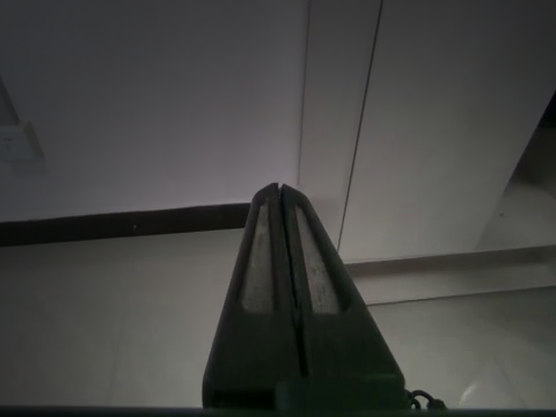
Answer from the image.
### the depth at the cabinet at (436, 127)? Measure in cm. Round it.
56 cm.

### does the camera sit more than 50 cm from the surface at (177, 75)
Yes.

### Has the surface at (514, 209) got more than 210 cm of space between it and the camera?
No.

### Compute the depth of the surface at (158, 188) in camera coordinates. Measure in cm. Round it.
82 cm.

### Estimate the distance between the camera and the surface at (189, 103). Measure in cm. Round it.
73 cm.

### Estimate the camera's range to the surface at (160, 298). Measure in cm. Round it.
77 cm.

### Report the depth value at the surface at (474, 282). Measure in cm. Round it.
87 cm.

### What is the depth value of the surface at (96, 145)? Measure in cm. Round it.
74 cm.

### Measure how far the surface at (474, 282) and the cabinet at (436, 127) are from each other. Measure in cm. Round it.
46 cm.

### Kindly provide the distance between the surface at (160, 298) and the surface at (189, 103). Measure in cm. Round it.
40 cm.

